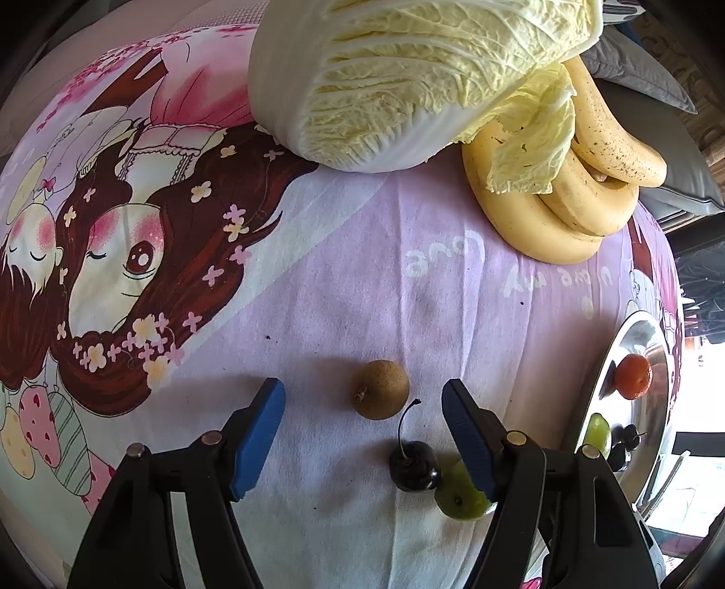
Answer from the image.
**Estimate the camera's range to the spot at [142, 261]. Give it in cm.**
about 11.4 centimeters

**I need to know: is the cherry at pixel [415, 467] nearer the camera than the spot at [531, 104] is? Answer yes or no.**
no

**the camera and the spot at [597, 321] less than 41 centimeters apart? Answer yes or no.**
yes

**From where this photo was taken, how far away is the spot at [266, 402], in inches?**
about 3.7 inches

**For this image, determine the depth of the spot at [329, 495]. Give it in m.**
about 0.116 meters

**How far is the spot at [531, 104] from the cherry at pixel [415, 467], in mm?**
about 154 millimeters

